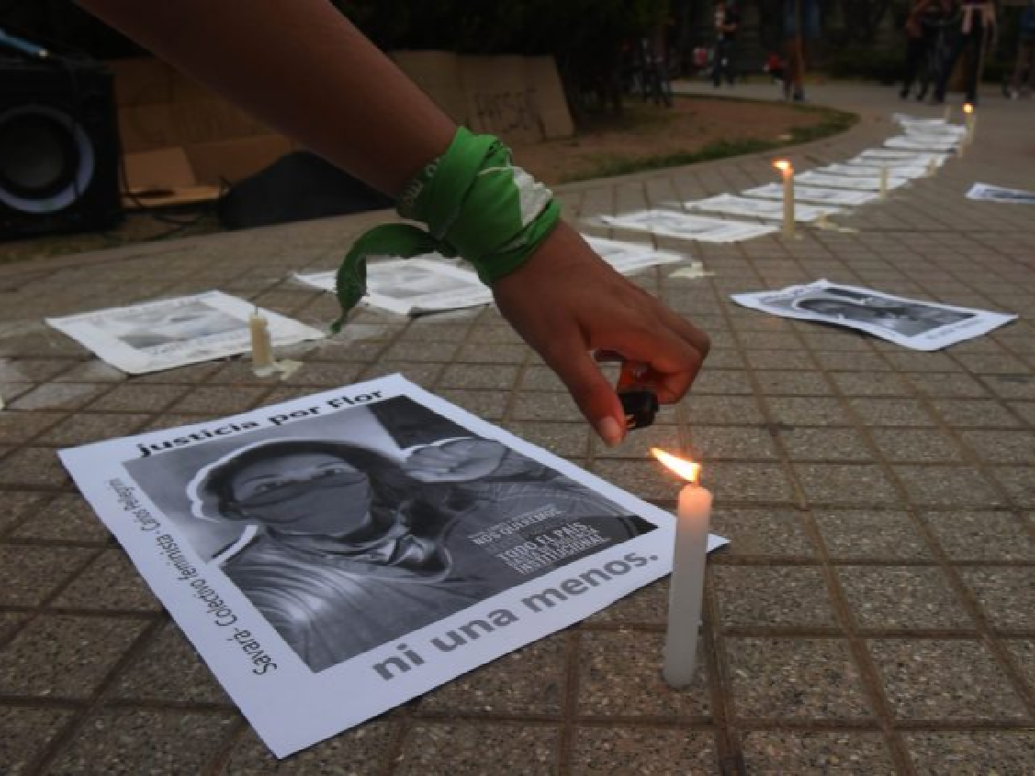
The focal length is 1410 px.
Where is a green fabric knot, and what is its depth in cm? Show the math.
Position in the image: (459, 216)
Edge pixels: (337, 272), (540, 183)
Apparent span = sqrt((540 - 337)^2 + (272 - 183)^2) = 222 px
Real span: about 12.7 cm
Distance from the camera = focal length * real span / apparent span = 1410 * 12.7 / 222 = 80.7 cm
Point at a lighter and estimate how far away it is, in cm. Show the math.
Position in the image: (633, 390)
Edge pixels: (613, 351), (648, 425)
Apparent span = sqrt((648 - 613)^2 + (425 - 351)^2) = 82 px
Real span: about 4.9 cm
Distance from the camera = focal length * real span / apparent span = 1410 * 4.9 / 82 = 84.3 cm
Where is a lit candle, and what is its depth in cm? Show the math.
Position in the image: (686, 572)
Edge pixels: (682, 686), (691, 463)
Apparent span = sqrt((691 - 682)^2 + (686 - 463)^2) = 223 px
Real span: about 13.8 cm
Distance from the camera = focal length * real span / apparent span = 1410 * 13.8 / 223 = 87.3 cm
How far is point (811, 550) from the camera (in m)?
1.10
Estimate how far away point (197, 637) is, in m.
0.98
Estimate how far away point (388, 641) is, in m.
0.96
